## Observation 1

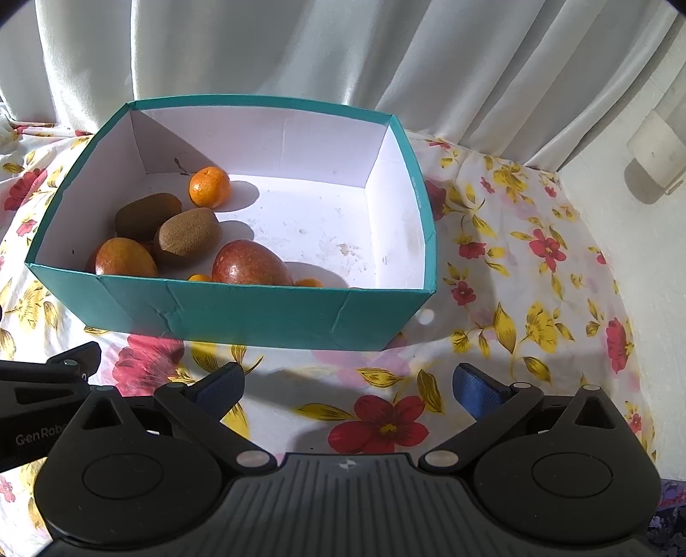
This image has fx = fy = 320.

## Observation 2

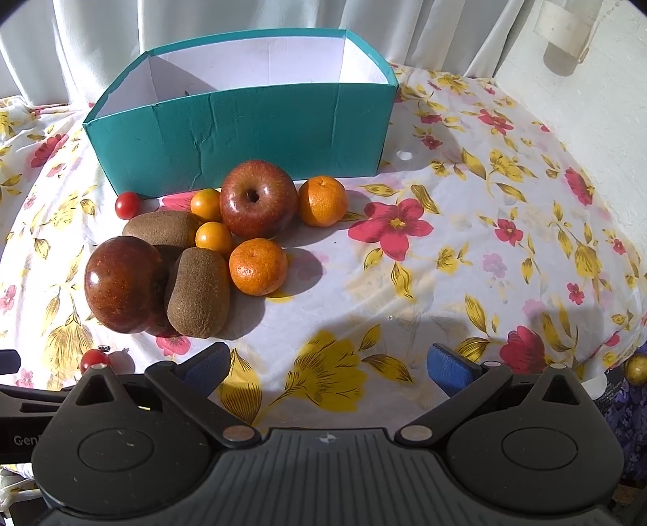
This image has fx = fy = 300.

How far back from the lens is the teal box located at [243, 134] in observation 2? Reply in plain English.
Along the camera's viewing axis, the teal box located at [243, 134] in observation 2 is 0.234 m out.
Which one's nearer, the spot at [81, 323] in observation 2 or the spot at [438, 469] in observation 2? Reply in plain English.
Of the two, the spot at [81, 323] in observation 2 and the spot at [438, 469] in observation 2, the one nearest the camera is the spot at [438, 469] in observation 2.
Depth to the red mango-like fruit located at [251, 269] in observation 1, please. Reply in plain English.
In camera coordinates, the red mango-like fruit located at [251, 269] in observation 1 has a depth of 0.219 m.
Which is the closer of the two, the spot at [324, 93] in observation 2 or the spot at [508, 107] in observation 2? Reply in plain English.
Of the spot at [324, 93] in observation 2 and the spot at [508, 107] in observation 2, the one in front from the camera's view is the spot at [324, 93] in observation 2.
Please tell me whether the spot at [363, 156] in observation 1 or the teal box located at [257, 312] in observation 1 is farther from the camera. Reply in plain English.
Between the teal box located at [257, 312] in observation 1 and the spot at [363, 156] in observation 1, the one that lies farther from the camera is the spot at [363, 156] in observation 1.
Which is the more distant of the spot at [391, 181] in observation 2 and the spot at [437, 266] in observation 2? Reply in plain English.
When the spot at [391, 181] in observation 2 and the spot at [437, 266] in observation 2 are compared by camera distance, the farther is the spot at [391, 181] in observation 2.
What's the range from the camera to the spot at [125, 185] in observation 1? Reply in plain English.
The z-distance from the camera to the spot at [125, 185] in observation 1 is 0.277 m.
